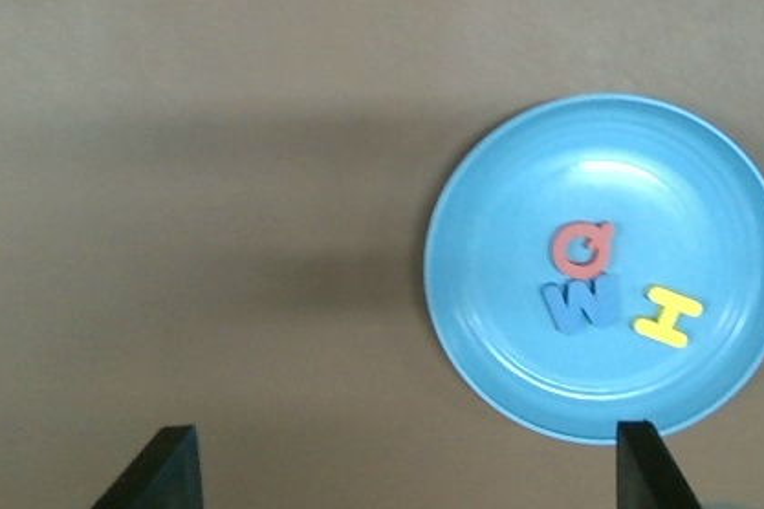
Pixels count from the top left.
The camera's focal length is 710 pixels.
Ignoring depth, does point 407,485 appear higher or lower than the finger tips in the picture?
Lower

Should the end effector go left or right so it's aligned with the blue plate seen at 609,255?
right

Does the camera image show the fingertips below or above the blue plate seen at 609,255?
Below

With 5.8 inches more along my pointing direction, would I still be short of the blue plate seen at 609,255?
Yes

